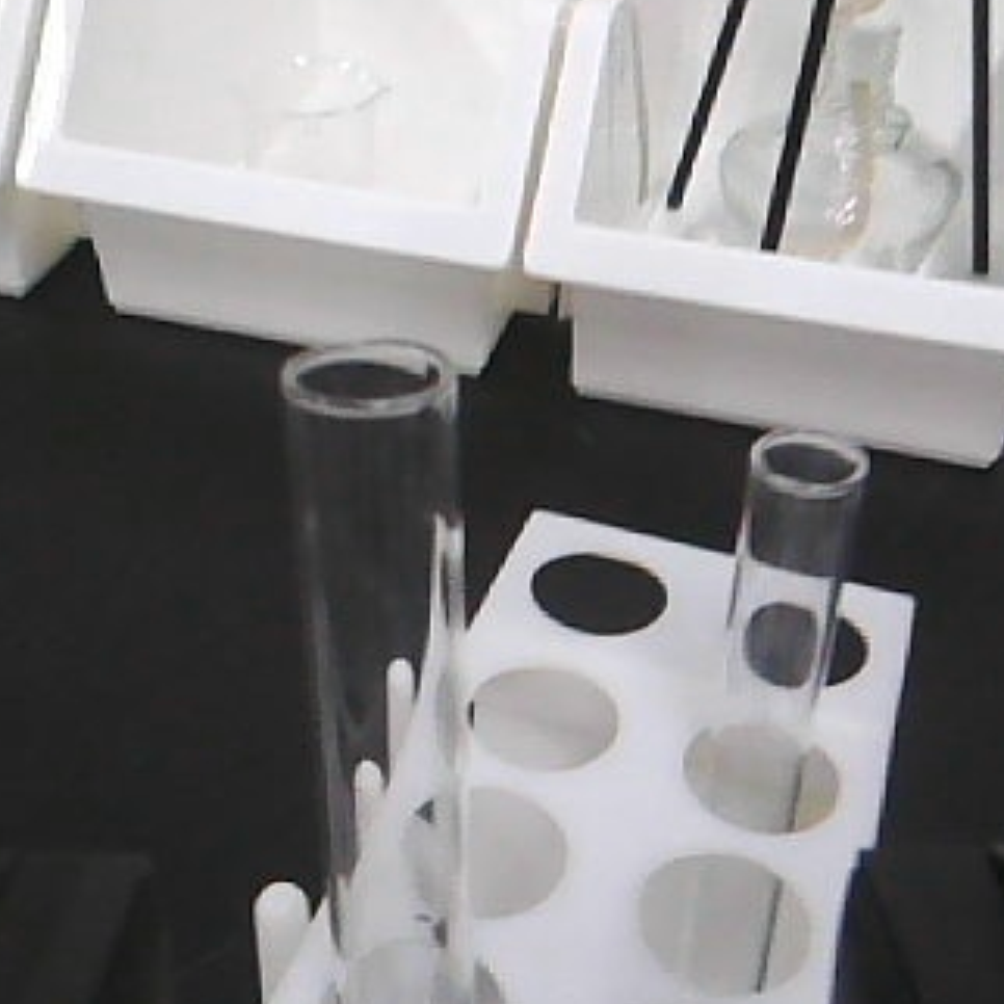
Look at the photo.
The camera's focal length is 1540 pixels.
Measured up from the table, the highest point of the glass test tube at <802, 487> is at 5.7 in.
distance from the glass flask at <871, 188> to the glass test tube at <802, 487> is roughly 12.6 in
